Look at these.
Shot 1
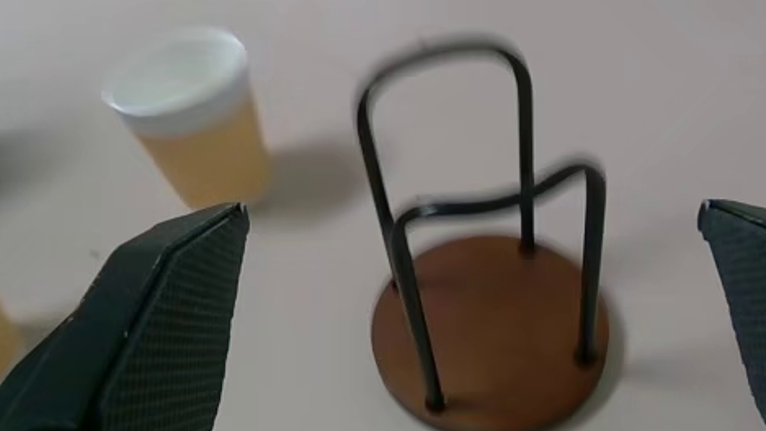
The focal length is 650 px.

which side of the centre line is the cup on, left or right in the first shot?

Left.

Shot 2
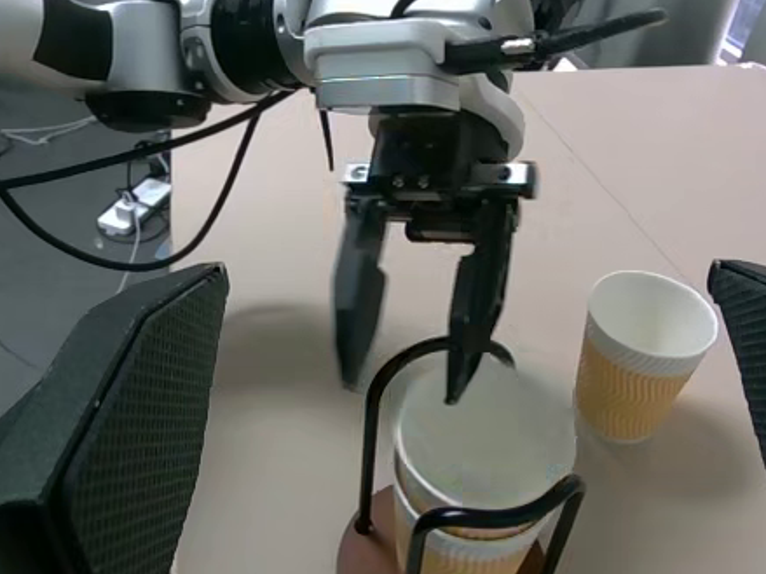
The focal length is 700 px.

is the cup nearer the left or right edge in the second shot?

Right.

